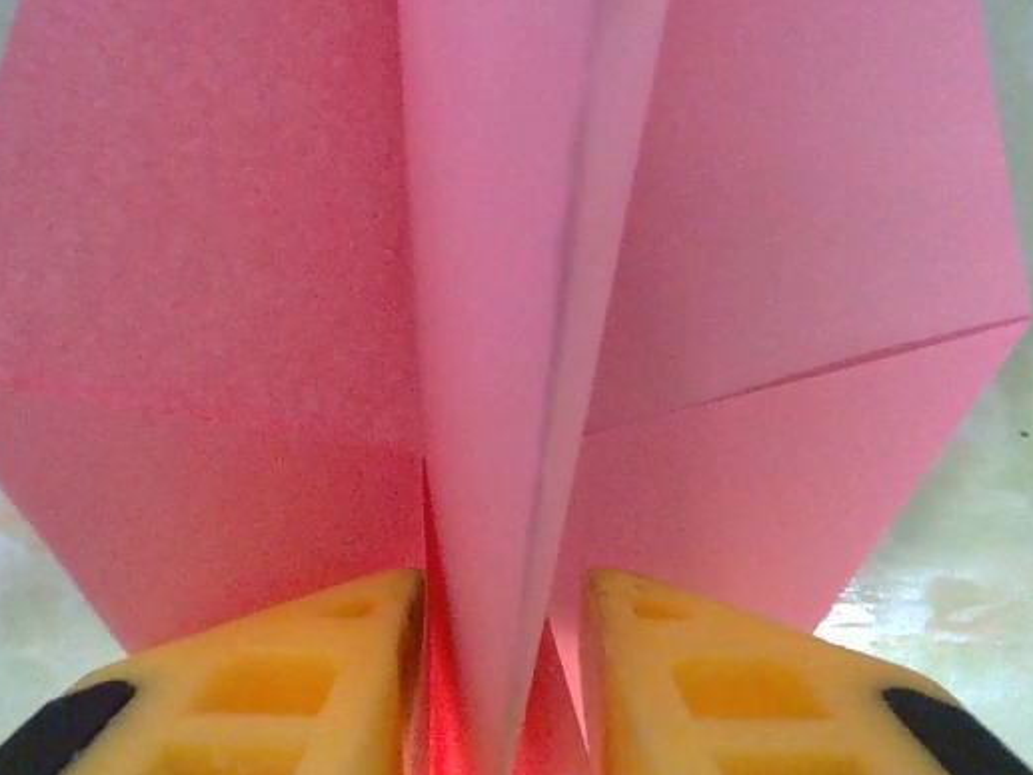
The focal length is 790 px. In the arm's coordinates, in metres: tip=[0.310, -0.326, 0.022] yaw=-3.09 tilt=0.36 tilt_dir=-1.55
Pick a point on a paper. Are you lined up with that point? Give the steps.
Paper: at (300, 274)
Going straight down, the gripper lands at: (502, 558)
Error right in the image ≈ -0.019 m
Error up in the image ≈ 0.036 m
Image right, in the arm's axes = (cos(yaw), sin(yaw)) = (cos(-3.09), sin(-3.09)) = (-0.999, -0.052)
Image up, in the arm's axes = (-sin(yaw), cos(yaw)) = (0.052, -0.999)
Move = error right · image right + error up · image up = -0.019 · (-0.999, -0.052) + 0.036 · (0.052, -0.999) = (0.021, -0.035) m
New position = tip + move = (0.310, -0.326) + (0.021, -0.035) = (0.331, -0.361) m
Distance to move = √(0.021² + (-0.035)²) = 0.041 m
Lined up (within 0.02 m)? 0.041 ≥ 0.02, so no
